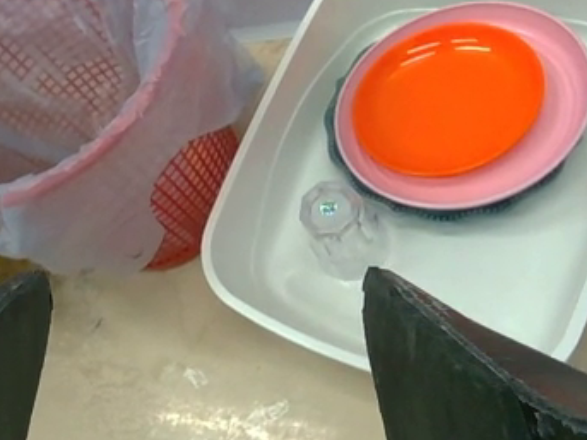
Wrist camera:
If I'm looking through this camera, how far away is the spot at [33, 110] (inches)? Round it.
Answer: 24
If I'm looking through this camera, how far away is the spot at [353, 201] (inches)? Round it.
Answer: 20
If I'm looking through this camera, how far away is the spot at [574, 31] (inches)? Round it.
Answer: 21
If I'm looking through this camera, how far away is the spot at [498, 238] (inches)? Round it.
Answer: 21
